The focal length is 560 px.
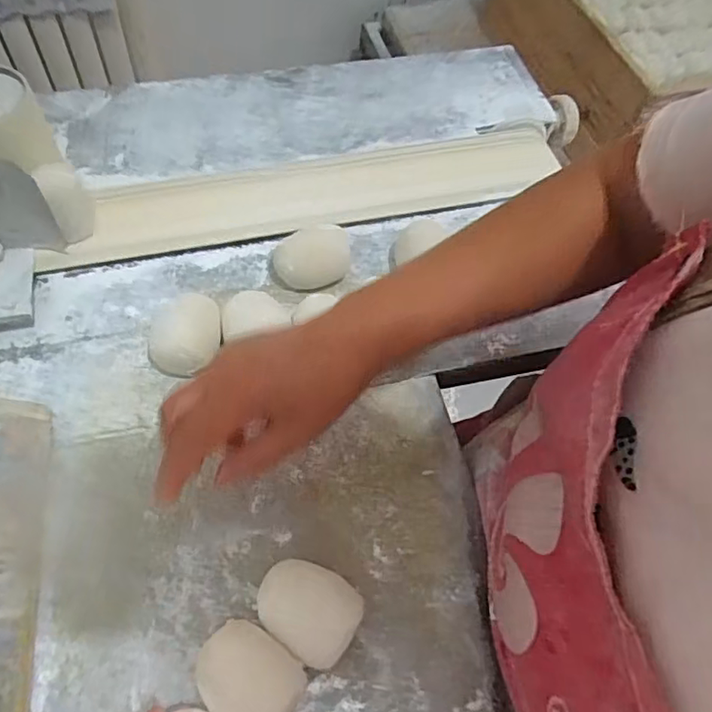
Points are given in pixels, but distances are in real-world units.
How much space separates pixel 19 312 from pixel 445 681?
404 mm

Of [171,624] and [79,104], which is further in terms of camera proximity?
[79,104]

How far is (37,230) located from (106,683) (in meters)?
0.338

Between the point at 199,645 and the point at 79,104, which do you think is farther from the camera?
the point at 79,104

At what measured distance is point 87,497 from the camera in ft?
1.270

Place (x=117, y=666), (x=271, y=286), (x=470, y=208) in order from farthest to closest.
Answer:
(x=470, y=208), (x=271, y=286), (x=117, y=666)

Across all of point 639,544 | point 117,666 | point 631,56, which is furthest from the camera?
point 631,56

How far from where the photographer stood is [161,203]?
20.01 inches

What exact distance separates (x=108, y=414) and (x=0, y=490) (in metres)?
0.086

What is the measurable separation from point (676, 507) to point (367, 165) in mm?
423

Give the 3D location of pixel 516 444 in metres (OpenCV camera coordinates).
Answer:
(0.100, 0.054, 0.369)

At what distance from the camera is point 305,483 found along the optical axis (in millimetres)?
414

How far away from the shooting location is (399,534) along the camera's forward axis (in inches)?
16.05

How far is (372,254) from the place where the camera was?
0.511 m

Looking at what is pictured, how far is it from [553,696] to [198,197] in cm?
45.3

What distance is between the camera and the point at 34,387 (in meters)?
0.421

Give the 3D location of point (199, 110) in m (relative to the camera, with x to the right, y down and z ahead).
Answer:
(-0.172, -0.269, 0.584)

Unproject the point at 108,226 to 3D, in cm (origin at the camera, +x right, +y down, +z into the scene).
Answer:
(-22.5, -11.8, 48.7)

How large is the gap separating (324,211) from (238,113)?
0.567ft

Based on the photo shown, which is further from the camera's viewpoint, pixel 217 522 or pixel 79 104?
pixel 79 104

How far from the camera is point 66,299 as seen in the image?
0.458 m

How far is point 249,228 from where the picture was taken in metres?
0.503

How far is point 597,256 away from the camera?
346 millimetres
